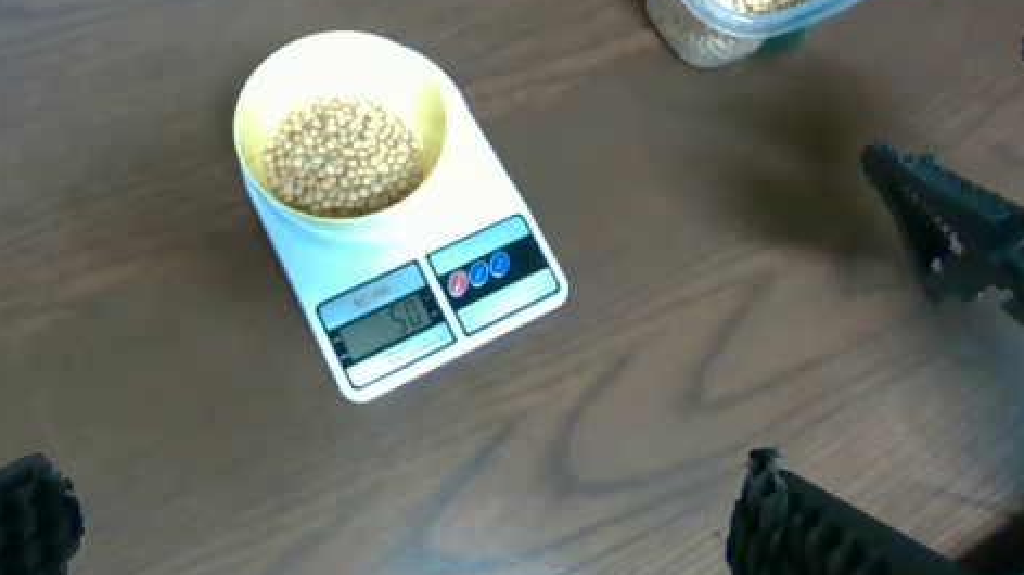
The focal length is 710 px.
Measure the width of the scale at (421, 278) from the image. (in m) Roughly 0.149m.
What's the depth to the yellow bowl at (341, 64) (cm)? The camera is 41.7cm from the yellow bowl at (341, 64).
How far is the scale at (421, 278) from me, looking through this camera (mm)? 424mm, roughly.
